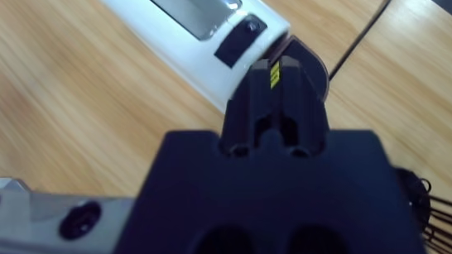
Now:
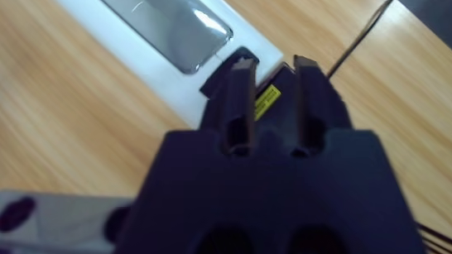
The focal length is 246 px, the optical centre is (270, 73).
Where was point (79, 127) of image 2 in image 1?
[111, 116]
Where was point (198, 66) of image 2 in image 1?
[212, 32]
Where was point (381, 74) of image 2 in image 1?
[396, 56]
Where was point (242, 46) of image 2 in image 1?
[250, 13]
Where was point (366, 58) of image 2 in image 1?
[380, 41]
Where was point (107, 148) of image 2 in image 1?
[136, 135]
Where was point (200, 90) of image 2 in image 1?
[215, 54]
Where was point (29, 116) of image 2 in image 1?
[66, 108]
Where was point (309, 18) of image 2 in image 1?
[319, 7]
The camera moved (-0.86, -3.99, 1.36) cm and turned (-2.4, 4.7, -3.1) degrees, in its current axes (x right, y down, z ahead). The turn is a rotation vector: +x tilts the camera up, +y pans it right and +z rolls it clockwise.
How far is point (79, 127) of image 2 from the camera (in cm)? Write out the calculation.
In image 1: (111, 116)
Lens distortion: small
Corrected for the turn = (111, 116) rotated by (2.4, -4.7, 3.1) degrees = (80, 98)
Disparity in y = 98 - 127 = -29 px
Pixels from centre = 98 - 73 = 25 px
Depth = (focal length * move down - pixels from centre * move ahead) / disparity = (246 * (-3.99) - 25 * 1.36) / (-29) = (-981.54 - 34) / (-29) = -1015.54 / (-29) = 35.0 cm
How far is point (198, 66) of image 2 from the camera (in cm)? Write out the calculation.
In image 1: (212, 32)
Lens distortion: small
Corrected for the turn = (212, 32) rotated by (2.4, -4.7, 3.1) degrees = (192, 17)
Disparity in y = 17 - 66 = -49 px
Pixels from centre = 17 - 73 = -56 px
Depth = (focal length * move down - pixels from centre * move ahead) / disparity = (246 * (-3.99) - (-56) * 1.36) / (-49) = (-981.54 - (-76.16)) / (-49) = -905.38 / (-49) = 18.5 cm
